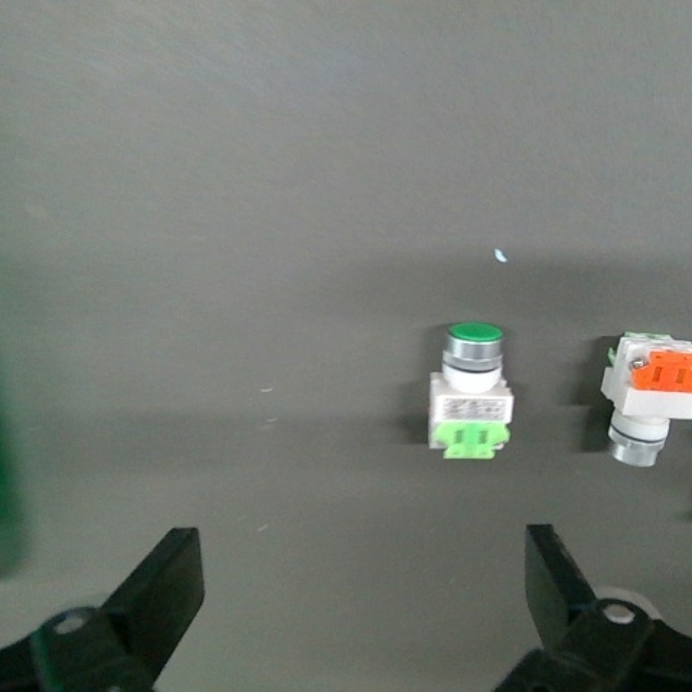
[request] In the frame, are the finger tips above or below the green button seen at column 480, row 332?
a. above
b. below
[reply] b.
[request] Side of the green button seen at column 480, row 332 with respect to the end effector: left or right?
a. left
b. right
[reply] b.
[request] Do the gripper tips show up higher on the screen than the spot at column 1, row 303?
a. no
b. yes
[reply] a.
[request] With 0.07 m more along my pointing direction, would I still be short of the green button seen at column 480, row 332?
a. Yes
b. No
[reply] a.
